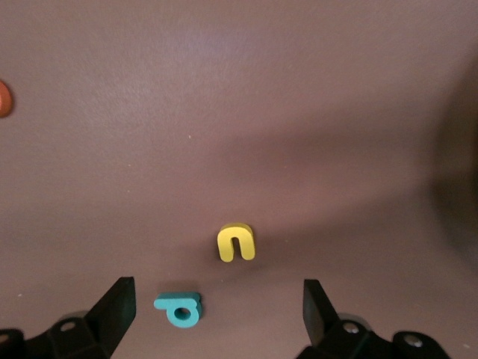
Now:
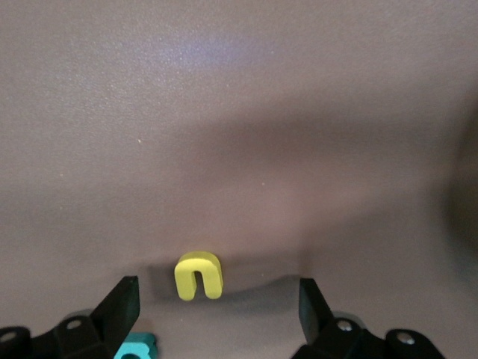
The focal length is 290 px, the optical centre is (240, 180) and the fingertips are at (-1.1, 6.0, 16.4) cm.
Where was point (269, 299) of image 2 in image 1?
[294, 261]
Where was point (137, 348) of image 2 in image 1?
[187, 302]
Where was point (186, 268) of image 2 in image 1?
[226, 235]
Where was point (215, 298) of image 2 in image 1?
[249, 259]
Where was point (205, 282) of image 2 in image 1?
[242, 246]
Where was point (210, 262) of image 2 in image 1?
[246, 230]
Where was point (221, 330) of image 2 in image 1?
[255, 286]
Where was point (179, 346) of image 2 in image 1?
[220, 304]
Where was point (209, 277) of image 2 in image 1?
[245, 242]
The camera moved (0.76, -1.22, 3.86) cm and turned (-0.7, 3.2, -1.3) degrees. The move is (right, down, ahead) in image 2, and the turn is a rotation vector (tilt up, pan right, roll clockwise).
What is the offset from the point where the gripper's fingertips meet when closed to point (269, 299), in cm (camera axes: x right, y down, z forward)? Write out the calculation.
Same point in image 1: (294, 261)
Lens distortion: small
With the camera's turn undone = (294, 261) rotated by (0.7, -3.2, 1.3) degrees = (275, 258)
Disparity in y = 258 - 299 = -41 px
Pixels from centre = 258 - 180 = 78 px
Depth = (focal length * move down - pixels from centre * move ahead) / disparity = (290 * (-1.22) - 78 * 3.86) / (-41) = (-353.8 - 301.08) / (-41) = -654.88 / (-41) = 16.0 cm
Right of the camera = (x - centre x) * depth / focal length = (269 - 240) * 16.0 / 290 = 1.6 cm
Down from the camera = (y - centre y) * depth / focal length = (299 - 180) * 16.0 / 290 = 6.6 cm
Offset = (right, down, depth) - fingertips = (1.6, 6.6, 16.0) - (-1.1, 6.0, 16.4) = (2.7, 0.6, -0.4) cm
Between the fingers? maybe
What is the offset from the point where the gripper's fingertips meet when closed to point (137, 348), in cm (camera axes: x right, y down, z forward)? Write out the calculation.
Same point in image 1: (187, 302)
Lens distortion: small
With the camera's turn undone = (187, 302) rotated by (0.7, -3.2, 1.3) degrees = (168, 298)
Disparity in y = 298 - 348 = -50 px
Pixels from centre = 298 - 180 = 118 px
Depth = (focal length * move down - pixels from centre * move ahead) / disparity = (290 * (-1.22) - 118 * 3.86) / (-50) = (-353.8 - 455.48) / (-50) = -809.28 / (-50) = 16.2 cm
Right of the camera = (x - centre x) * depth / focal length = (137 - 240) * 16.2 / 290 = -5.8 cm
Down from the camera = (y - centre y) * depth / focal length = (348 - 180) * 16.2 / 290 = 9.4 cm
Offset = (right, down, depth) - fingertips = (-5.8, 9.4, 16.2) - (-1.1, 6.0, 16.4) = (-4.7, 3.4, -0.2) cm
Between the fingers? no
